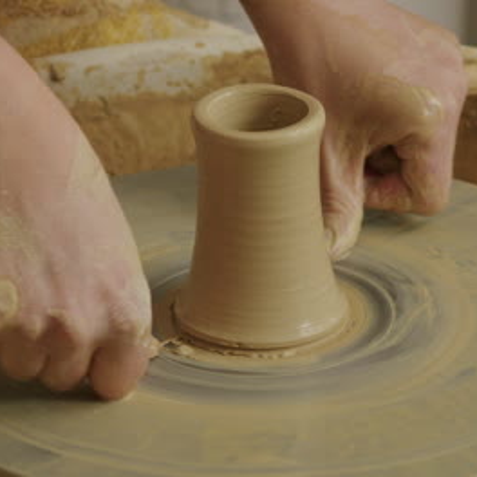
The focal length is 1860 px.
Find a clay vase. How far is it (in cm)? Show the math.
Location: (259, 223)
Edge pixels: (257, 85), (261, 347)
Size in the image = √((261 - 257)² + (347 - 85)²) = 262 px
Actual size ≈ 11.6 cm
Depth = focal length × actual size / size in the image = 1860 × 11.6 / 262 = 82.4 cm
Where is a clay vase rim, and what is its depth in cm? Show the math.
Location: (257, 136)
Edge pixels: (192, 114), (324, 116)
Size in the image = √((324 - 192)² + (116 - 114)²) = 132 px
Actual size ≈ 5.7 cm
Depth = focal length × actual size / size in the image = 1860 × 5.7 / 132 = 80.3 cm
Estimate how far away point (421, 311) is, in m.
0.87
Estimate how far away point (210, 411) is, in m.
0.79
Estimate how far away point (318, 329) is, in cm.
83.6
